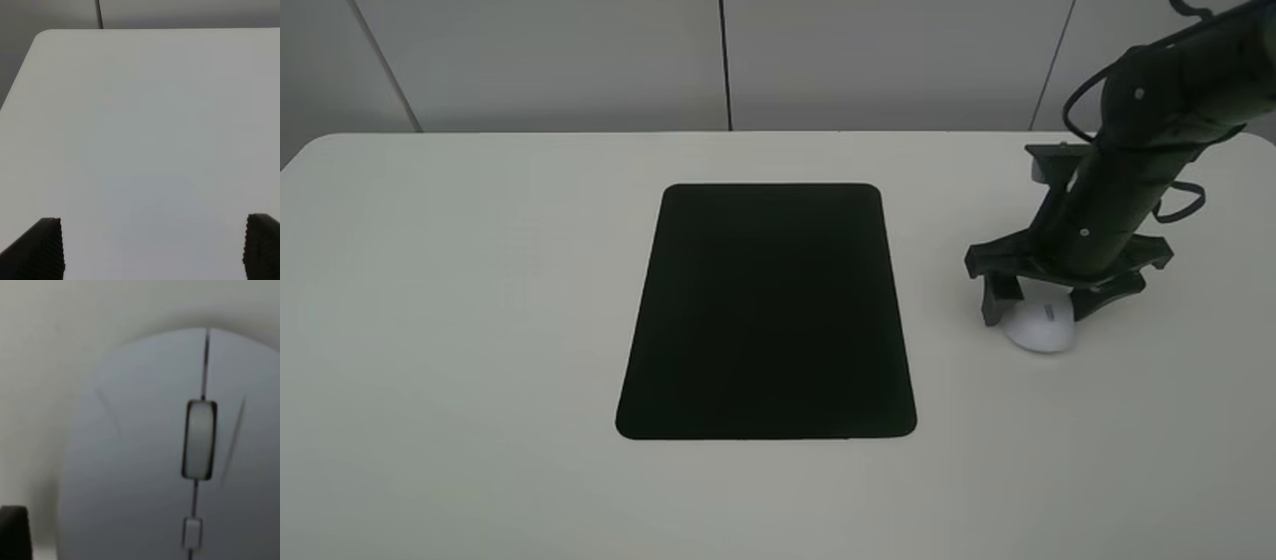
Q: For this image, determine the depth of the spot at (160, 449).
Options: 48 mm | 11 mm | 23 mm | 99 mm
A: 99 mm
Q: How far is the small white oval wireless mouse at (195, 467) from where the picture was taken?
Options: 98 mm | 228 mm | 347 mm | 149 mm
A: 98 mm
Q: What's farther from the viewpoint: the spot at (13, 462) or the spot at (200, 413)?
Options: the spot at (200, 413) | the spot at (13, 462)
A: the spot at (13, 462)
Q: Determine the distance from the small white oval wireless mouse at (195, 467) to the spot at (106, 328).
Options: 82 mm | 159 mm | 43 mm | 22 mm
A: 43 mm
